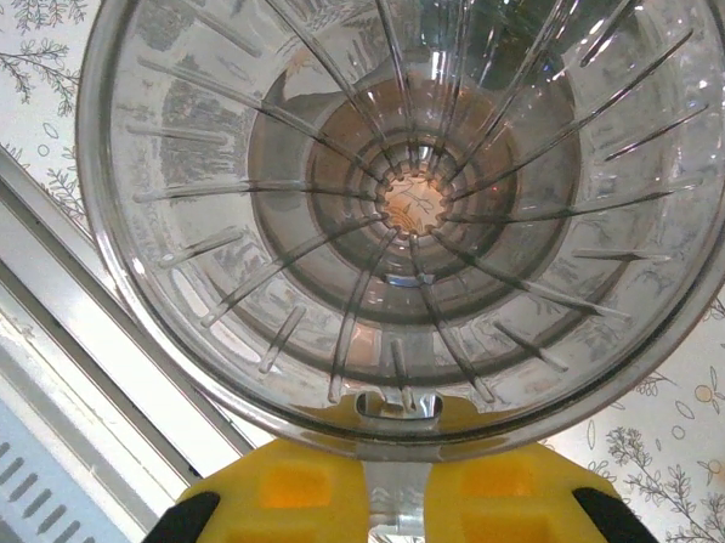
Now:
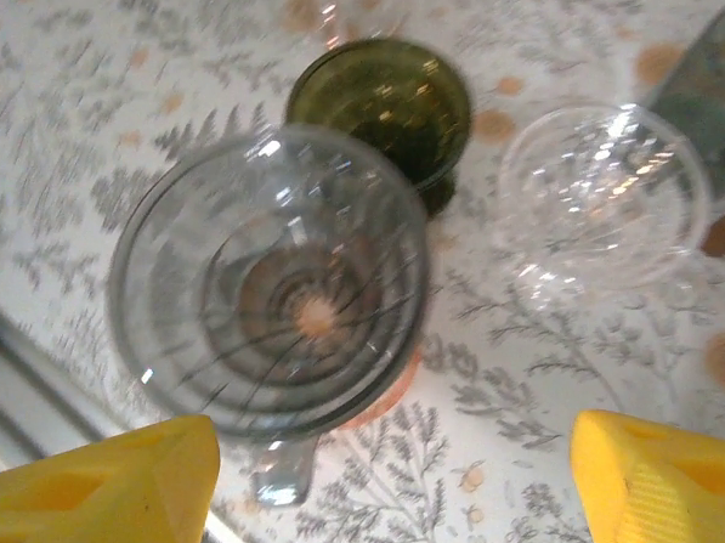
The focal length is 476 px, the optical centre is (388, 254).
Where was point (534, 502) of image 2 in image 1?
[619, 447]
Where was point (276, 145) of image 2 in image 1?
out of view
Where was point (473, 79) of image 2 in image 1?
out of view
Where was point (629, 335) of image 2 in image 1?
out of view
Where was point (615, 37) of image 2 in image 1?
out of view
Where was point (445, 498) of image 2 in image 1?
hidden
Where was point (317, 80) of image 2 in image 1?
out of view
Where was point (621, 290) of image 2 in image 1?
out of view
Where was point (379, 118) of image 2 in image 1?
out of view
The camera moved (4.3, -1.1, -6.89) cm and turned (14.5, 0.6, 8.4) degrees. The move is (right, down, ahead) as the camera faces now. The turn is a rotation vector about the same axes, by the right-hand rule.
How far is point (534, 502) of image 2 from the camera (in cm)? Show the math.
In image 1: (619, 447)
Lens distortion: small
With the camera's turn undone = (619, 447) rotated by (-14.5, -0.6, -8.4) degrees = (684, 561)
Parallax in x = 684 − 534 = 150 px
Pixels from centre = 684 − 388 = 296 px
Depth = (focal length × move right − pixels from centre × move ahead) ÷ parallax = (476 × 4.3 − 296 × (-6.89)) ÷ 150 = (2046.8 − (-2039.44)) ÷ 150 = 4086.24 ÷ 150 = 27.2 cm
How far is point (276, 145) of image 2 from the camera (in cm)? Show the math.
In image 1: out of view, so can't triangulate
Estimated depth ≈ 16.5 cm
